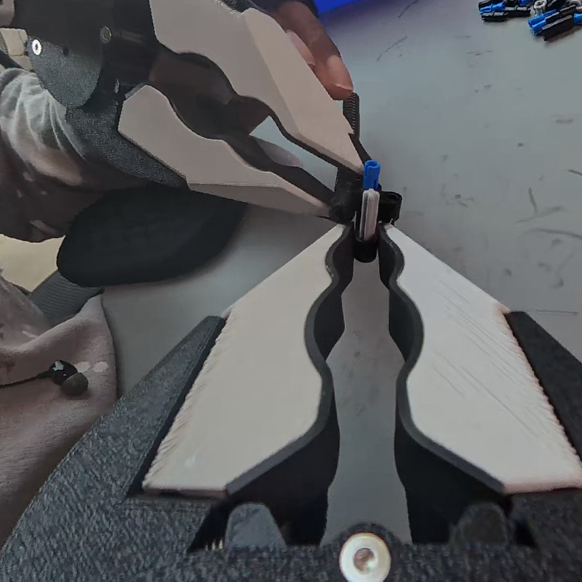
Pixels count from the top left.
- depth of the spot at (570, 341)
Give it in inches.
- 6.0 inches
- Report the depth value at the blue pin at pixel (371, 172). Give it in inches.
- 5.3 inches
- Please compute the straight-line distance between the spot at (157, 60) and the spot at (434, 64). Give it in inches.
- 6.9 inches
- What's the range from the camera to the spot at (157, 60), in inches?
- 7.6 inches
- Depth estimate for the spot at (470, 326), please. Give it in inches.
- 3.4 inches
